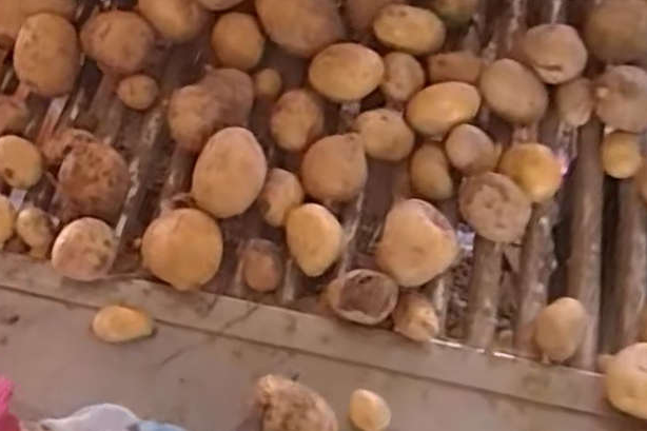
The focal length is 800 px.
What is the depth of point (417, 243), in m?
0.49
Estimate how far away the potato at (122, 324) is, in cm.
50.0
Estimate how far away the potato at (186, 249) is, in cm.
51.5
